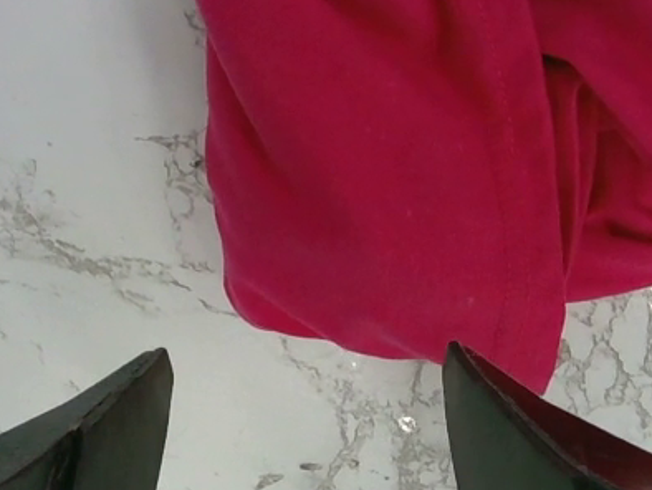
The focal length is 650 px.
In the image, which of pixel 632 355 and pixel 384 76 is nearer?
pixel 384 76

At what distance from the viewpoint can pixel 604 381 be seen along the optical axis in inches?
10.08

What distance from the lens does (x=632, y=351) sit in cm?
25.2

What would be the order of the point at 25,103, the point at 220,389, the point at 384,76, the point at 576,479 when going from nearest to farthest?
1. the point at 576,479
2. the point at 384,76
3. the point at 25,103
4. the point at 220,389

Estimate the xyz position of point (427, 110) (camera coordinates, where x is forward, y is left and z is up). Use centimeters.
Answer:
(18.5, -2.8, 3.8)

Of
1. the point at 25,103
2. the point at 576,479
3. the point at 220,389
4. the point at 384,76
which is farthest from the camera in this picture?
the point at 220,389

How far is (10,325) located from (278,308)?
0.400ft

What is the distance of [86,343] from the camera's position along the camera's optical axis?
0.853 feet

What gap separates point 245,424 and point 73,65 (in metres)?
0.154

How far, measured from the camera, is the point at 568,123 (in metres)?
0.191

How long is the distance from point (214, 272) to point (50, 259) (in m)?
0.065

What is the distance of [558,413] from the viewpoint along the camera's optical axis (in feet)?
0.339

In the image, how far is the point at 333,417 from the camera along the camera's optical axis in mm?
265

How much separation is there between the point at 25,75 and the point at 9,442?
0.586ft

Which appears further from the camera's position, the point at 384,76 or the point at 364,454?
the point at 364,454

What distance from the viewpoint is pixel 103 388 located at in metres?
0.116

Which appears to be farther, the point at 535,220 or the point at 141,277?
the point at 141,277

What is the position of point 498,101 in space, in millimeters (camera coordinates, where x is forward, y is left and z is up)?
(184, -48, 40)

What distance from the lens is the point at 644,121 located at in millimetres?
188

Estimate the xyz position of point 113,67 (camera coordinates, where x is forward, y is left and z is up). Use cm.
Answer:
(22.9, 7.5, 6.2)

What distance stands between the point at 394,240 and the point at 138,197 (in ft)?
0.350

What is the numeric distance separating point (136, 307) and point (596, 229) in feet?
0.567

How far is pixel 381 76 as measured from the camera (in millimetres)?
182
